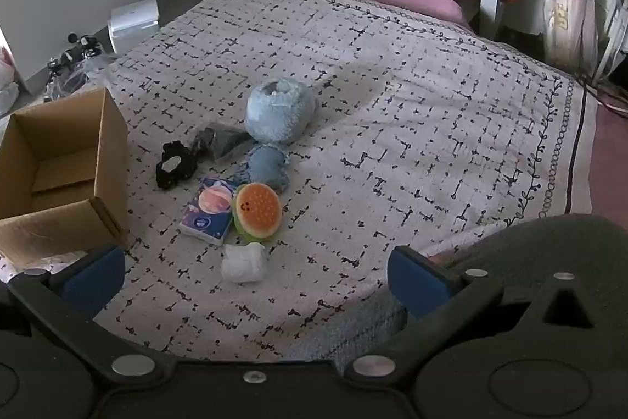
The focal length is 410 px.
If the image were flipped left-to-right, on which side of the blue plush at column 278, row 111 would the black scrunchie be, right or left?
[a] left
[b] right
[b]
To centre the cardboard box at column 57, row 180 in the next shot, should the wrist yaw right or left?
[a] right
[b] left
[b]
